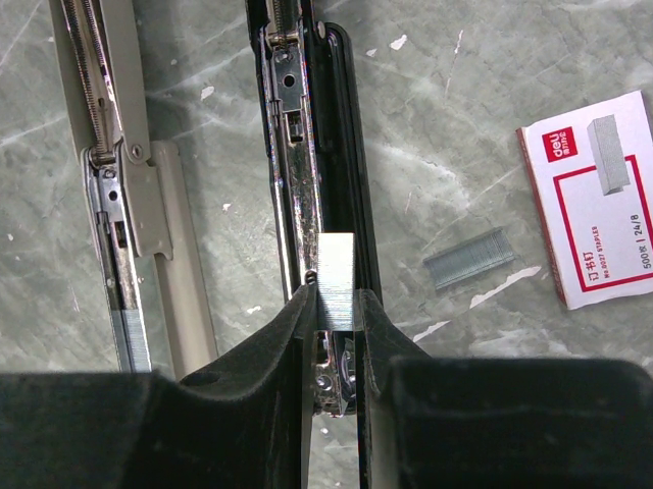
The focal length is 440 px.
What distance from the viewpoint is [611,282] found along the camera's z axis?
148mm

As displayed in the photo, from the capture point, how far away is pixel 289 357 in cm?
8.8

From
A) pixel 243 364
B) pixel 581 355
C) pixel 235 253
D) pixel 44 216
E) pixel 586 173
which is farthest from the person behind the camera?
pixel 44 216

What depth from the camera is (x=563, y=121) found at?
14.4cm

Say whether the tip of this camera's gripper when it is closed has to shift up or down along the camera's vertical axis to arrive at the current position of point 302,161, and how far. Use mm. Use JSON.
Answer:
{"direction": "up", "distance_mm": 47}

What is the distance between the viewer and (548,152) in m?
0.148

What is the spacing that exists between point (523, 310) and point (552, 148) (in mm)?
63

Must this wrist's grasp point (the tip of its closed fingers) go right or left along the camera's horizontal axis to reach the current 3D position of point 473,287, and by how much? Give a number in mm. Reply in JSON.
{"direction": "right", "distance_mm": 54}

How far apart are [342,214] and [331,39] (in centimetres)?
6.4

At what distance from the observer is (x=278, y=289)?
196 millimetres

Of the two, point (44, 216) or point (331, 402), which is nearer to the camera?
point (331, 402)

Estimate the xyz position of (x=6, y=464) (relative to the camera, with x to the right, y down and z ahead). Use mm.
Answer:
(-22, 15, 31)

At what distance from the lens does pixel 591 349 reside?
164 millimetres

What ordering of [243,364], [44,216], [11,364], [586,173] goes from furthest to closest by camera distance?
1. [11,364]
2. [44,216]
3. [586,173]
4. [243,364]

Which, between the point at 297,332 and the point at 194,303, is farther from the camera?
the point at 194,303

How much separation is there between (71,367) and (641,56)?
286mm

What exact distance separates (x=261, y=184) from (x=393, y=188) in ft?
0.185

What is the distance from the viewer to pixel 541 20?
15.2 centimetres

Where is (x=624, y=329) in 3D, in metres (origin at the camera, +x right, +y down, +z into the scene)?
(0.113, 0.032, 0.160)

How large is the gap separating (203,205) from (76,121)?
58mm

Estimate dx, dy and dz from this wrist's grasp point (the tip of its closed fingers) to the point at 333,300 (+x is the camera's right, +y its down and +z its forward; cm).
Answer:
(-0.2, 0.0, -0.2)

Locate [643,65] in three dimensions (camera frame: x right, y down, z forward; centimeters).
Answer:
(11.0, -6.2, 14.5)

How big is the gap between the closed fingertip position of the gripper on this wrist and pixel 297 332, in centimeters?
4.7

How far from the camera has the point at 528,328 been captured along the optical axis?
0.557 feet

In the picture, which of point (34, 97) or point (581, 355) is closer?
point (581, 355)

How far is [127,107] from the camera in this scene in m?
0.177

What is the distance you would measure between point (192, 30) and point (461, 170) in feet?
0.414
